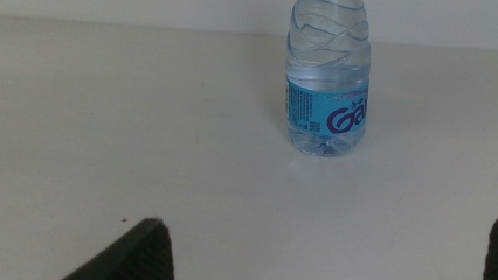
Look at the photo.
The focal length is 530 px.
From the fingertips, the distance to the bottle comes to 27.2 centimetres.
